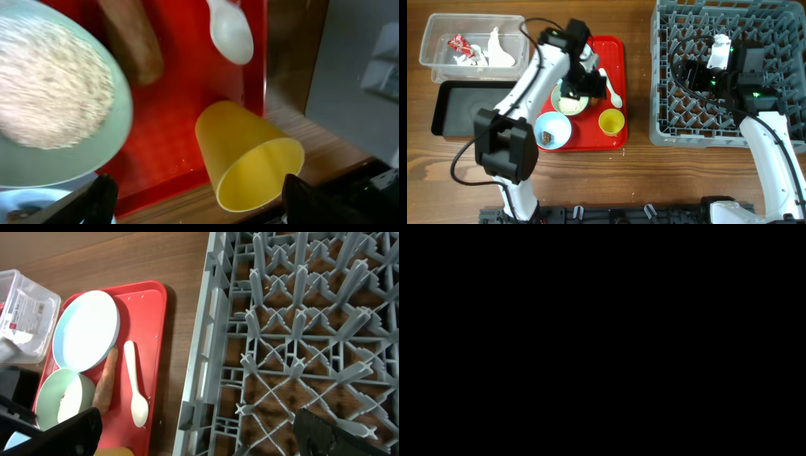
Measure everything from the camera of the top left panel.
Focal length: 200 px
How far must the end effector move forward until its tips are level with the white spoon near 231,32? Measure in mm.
approx. 109 millimeters
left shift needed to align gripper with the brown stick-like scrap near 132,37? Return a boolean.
true
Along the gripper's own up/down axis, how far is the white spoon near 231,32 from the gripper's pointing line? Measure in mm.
58 millimeters up
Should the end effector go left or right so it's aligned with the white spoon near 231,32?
right
